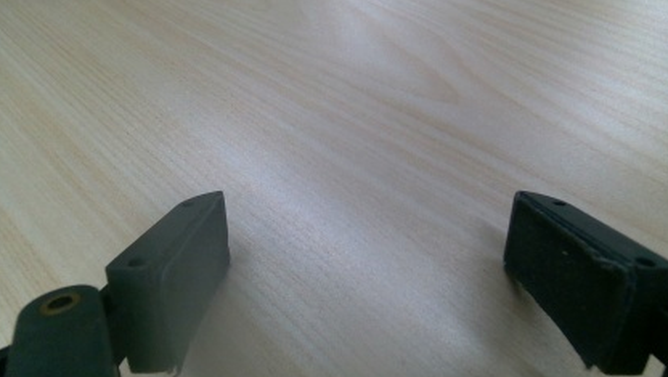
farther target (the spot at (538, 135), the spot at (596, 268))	The spot at (538, 135).
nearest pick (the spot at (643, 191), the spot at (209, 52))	The spot at (643, 191).
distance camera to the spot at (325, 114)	127 millimetres.
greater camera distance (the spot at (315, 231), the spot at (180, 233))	The spot at (315, 231).
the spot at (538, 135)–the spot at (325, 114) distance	76 millimetres.
